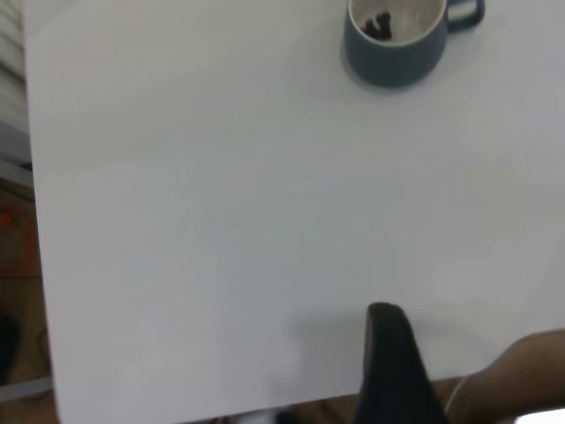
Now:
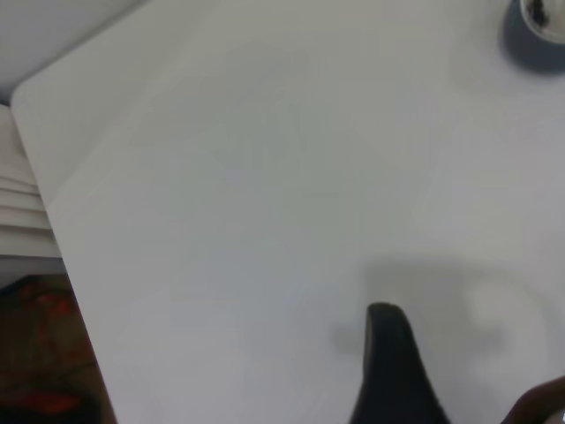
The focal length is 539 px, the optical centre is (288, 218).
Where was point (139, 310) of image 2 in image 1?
[103, 172]
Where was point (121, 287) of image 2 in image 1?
[88, 142]
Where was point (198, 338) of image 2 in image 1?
[162, 216]
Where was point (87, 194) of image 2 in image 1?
[79, 35]
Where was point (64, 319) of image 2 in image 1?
[3, 233]
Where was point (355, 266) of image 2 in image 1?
[360, 174]
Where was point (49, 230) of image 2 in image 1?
[23, 76]
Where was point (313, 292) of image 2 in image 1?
[306, 193]
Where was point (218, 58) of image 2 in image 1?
out of view
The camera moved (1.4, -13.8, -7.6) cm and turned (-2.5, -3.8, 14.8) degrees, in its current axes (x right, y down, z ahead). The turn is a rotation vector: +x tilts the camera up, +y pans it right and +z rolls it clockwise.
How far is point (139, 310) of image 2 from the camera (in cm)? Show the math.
In image 1: (103, 172)
Lens distortion: small
Corrected for the turn = (103, 172) rotated by (2.5, 3.8, -14.8) degrees = (133, 193)
Shift in y = 193 - 310 = -117 px
Pixels from centre = 193 - 218 = -25 px
Depth = (focal length · move down - pixels from centre · move ahead) / shift = (539 · (-13.8) - (-25) · (-7.6)) / (-117) = (-7438.2 - 190) / (-117) = -7628.2 / (-117) = 65.2 cm
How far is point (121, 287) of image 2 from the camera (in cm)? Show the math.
In image 1: (88, 142)
Lens distortion: small
Corrected for the turn = (88, 142) rotated by (2.5, 3.8, -14.8) degrees = (111, 168)
Shift in y = 168 - 287 = -119 px
Pixels from centre = 168 - 218 = -50 px
Depth = (focal length · move down - pixels from centre · move ahead) / shift = (539 · (-13.8) - (-50) · (-7.6)) / (-119) = (-7438.2 - 380) / (-119) = -7818.2 / (-119) = 65.7 cm
